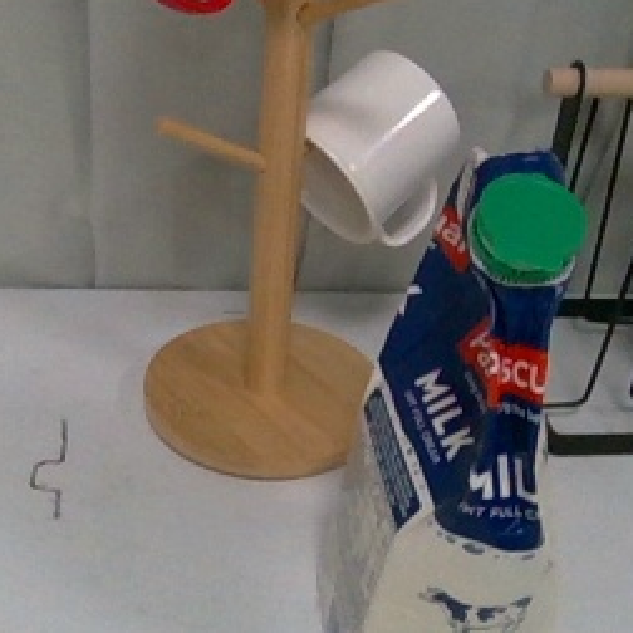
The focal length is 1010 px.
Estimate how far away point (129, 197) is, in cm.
57.8
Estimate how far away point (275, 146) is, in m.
0.453
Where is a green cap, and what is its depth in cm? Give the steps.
Location: (528, 222)
Opposite edges: (470, 228), (584, 228)
Size in pixels = 584 - 470 = 114 px
Real size ≈ 3.1 cm
Depth = focal length · real size / size in pixels = 1010 · 3.1 / 114 = 27.5 cm
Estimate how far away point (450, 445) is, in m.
0.329
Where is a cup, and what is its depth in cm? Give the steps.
Location: (383, 124)
Opposite edges: (375, 241), (388, 51)
Size in pixels = √((388 - 375)² + (241 - 51)²) = 190 px
Real size ≈ 9.2 cm
Depth = focal length · real size / size in pixels = 1010 · 9.2 / 190 = 48.9 cm
